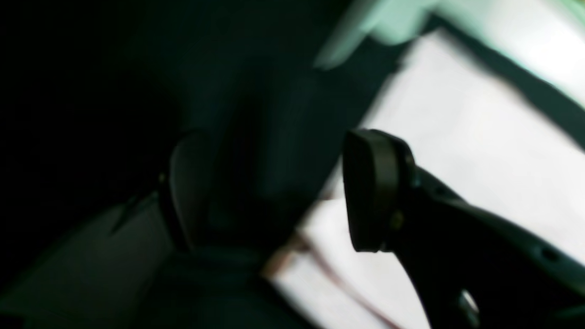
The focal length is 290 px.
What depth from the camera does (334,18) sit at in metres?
0.278

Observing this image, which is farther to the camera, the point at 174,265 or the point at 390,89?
the point at 390,89

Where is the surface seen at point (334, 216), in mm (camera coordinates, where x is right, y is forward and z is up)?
(32, 223, -39)

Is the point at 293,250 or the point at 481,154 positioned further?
the point at 481,154

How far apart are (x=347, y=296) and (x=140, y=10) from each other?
25.5 centimetres

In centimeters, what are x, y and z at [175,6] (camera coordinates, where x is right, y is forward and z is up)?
(-9.1, 22.1, 12.4)

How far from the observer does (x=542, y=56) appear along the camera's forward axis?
43.3cm

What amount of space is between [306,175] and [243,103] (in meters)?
0.075

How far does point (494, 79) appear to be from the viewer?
0.370m

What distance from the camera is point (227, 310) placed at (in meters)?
0.178

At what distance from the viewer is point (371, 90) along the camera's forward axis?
29.1 cm

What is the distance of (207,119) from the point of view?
21.1cm

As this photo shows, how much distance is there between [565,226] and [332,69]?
0.948ft

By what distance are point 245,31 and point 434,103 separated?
8.40 inches

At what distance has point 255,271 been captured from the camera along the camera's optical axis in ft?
0.617

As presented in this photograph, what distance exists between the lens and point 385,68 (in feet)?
1.019

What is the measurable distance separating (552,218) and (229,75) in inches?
13.72

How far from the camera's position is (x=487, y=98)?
351mm

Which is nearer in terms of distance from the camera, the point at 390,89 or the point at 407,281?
the point at 407,281

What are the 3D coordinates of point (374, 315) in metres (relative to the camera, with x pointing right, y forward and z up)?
(0.056, 0.200, -0.104)

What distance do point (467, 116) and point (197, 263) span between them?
0.316m
